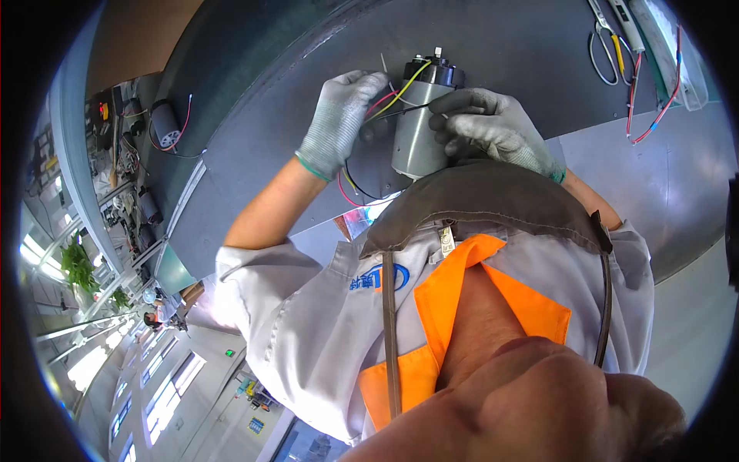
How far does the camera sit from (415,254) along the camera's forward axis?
183 millimetres

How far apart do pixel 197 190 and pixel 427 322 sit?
856mm

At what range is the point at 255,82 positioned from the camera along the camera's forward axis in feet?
1.194

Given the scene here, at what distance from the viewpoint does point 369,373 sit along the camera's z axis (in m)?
0.148

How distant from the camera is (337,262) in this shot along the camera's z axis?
0.241 metres

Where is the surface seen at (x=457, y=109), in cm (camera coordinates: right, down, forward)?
(8.3, -13.7, 22.9)

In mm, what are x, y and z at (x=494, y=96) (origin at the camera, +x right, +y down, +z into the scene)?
(117, -143, 199)

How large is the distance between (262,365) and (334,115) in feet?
0.805

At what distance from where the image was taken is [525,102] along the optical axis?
0.269 meters

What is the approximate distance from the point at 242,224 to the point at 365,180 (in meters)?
0.229

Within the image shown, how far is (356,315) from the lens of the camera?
17.8cm

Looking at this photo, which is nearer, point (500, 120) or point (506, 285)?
point (506, 285)

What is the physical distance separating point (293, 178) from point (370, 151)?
187 millimetres

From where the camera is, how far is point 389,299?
0.558ft

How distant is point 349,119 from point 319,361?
219mm

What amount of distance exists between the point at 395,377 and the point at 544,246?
15.2cm

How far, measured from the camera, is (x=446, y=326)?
0.141 m

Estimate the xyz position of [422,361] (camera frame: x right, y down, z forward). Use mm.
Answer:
(26, 85, 139)

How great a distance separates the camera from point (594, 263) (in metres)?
0.132
